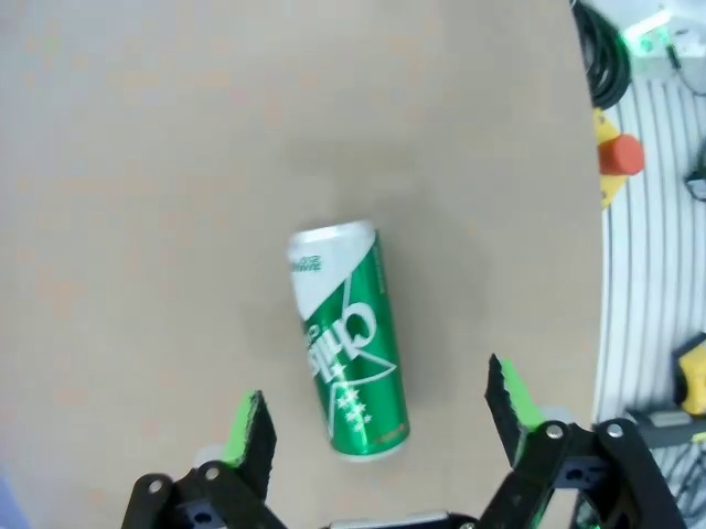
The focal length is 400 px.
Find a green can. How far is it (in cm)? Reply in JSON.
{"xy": [344, 337], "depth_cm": 20.4}
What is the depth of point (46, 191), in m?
0.249
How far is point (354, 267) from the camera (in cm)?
20.3
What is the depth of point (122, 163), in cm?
24.8
